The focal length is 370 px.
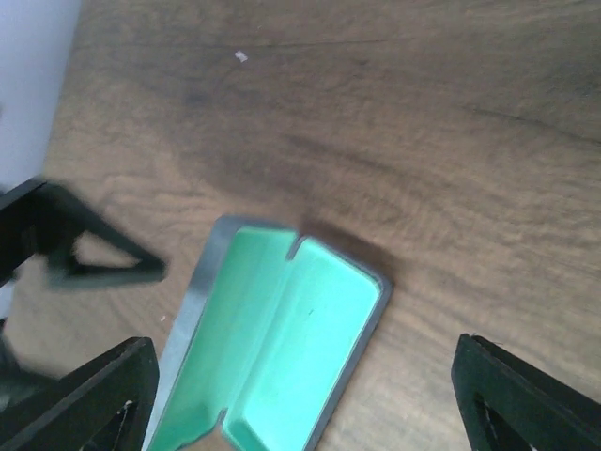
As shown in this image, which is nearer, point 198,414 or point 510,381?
point 510,381

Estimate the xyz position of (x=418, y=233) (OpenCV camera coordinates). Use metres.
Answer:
(0.069, 0.005, 0.211)

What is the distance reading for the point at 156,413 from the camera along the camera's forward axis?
20.3cm

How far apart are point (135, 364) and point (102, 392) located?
13 mm

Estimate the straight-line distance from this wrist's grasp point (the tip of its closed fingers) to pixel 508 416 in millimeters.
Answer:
46

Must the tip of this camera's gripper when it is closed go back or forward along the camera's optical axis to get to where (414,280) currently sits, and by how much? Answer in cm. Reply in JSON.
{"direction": "forward", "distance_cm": 11.5}

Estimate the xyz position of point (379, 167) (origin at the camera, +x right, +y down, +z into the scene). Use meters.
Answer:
(0.051, -0.036, 0.229)

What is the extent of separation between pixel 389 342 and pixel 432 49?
0.576 feet

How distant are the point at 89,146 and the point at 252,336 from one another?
0.373m

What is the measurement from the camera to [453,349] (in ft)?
0.636

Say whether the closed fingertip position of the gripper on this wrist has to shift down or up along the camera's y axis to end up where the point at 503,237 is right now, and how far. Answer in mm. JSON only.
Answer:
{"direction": "up", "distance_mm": 28}

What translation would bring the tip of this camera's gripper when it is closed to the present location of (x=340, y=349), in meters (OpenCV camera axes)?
(0.025, 0.043, 0.135)

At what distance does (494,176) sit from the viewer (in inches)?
7.49

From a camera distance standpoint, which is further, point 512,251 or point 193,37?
point 193,37

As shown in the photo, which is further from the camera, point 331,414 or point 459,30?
point 331,414

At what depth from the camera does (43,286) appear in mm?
518

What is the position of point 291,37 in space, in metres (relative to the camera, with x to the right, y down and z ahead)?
(-0.006, -0.147, 0.284)

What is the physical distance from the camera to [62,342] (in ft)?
1.526

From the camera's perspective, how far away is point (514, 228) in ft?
0.599

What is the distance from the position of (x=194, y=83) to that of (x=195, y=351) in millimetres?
258

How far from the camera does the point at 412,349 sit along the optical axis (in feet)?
0.677

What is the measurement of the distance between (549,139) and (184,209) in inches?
11.14

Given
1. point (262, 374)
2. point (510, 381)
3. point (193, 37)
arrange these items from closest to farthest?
point (510, 381) < point (262, 374) < point (193, 37)

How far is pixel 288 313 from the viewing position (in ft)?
0.842

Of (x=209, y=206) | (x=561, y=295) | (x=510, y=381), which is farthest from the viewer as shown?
(x=209, y=206)

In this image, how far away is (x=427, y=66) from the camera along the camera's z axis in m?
0.217

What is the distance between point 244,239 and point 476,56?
16.3 centimetres
